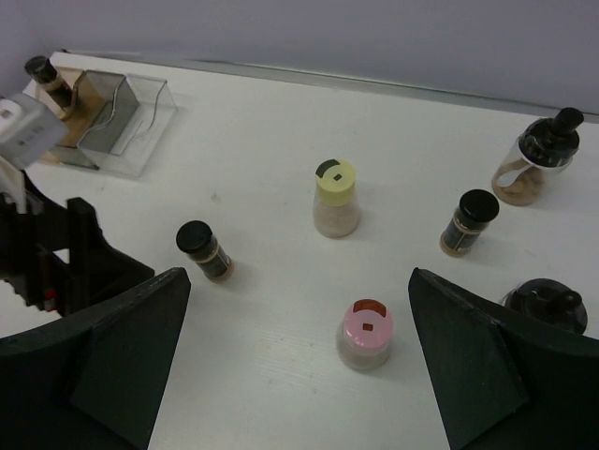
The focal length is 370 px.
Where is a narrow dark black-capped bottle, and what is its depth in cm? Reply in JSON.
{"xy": [204, 250], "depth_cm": 40.9}
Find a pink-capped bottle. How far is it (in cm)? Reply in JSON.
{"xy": [366, 335], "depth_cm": 33.9}
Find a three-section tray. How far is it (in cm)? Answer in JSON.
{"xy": [122, 117], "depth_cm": 62.6}
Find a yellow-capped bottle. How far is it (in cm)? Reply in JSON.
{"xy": [335, 198], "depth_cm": 42.5}
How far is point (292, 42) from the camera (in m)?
0.630
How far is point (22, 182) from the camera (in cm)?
24.5
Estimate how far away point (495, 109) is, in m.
0.596
